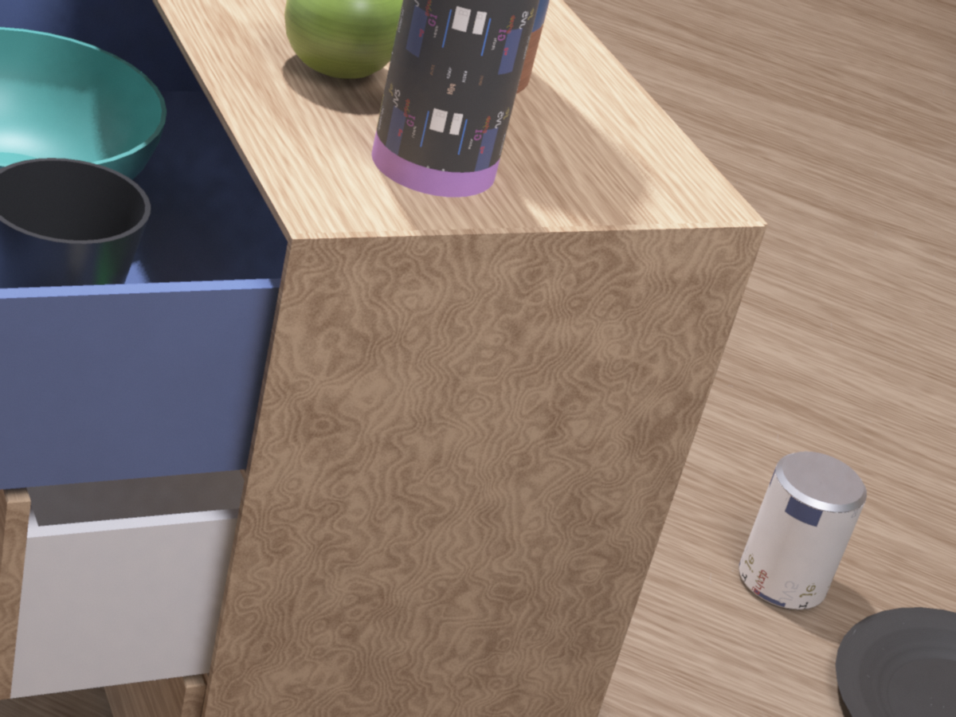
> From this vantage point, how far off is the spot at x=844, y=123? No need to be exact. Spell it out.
two hundred thirty-two centimetres
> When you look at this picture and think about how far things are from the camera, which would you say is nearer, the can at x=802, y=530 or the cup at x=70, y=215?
the cup
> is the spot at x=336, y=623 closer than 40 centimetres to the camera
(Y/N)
N
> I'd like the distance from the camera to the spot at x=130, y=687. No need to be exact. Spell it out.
one hundred twenty-one centimetres
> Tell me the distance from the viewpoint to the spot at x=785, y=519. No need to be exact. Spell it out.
one hundred forty-seven centimetres
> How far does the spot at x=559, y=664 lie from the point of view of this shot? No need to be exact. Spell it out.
one hundred twenty centimetres
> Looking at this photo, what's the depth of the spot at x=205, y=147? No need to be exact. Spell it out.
one hundred twenty-nine centimetres
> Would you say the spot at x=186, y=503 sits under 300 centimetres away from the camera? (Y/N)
Y
